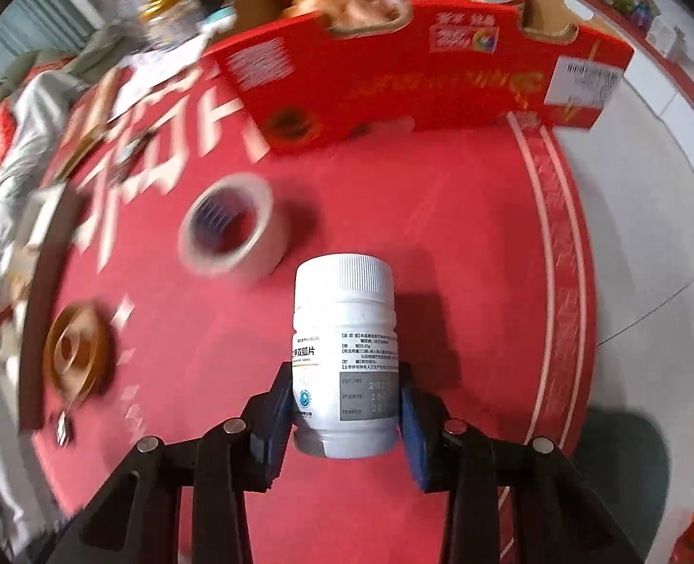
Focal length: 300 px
Question: Work out whether the white pill bottle at (343,312) or the tape roll at (232,225) is the more distant one.
Answer: the tape roll

Question: How far is it from the tape roll at (232,225) over to point (259,160)?
Answer: 48 millimeters

Question: If I'm looking through this camera, how far away is point (259,160)?
Answer: 178 millimeters

